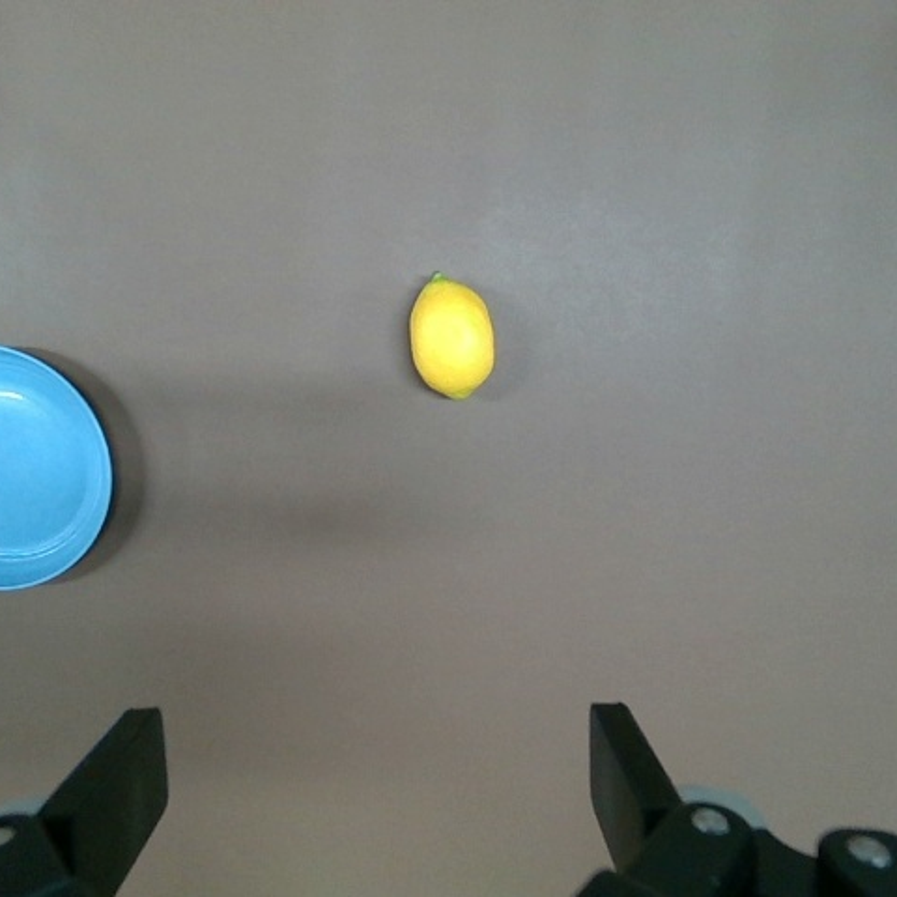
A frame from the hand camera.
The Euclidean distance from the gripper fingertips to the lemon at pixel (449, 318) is 38.3 cm.
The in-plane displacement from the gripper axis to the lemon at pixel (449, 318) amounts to 3.0 cm right and 11.2 cm up.
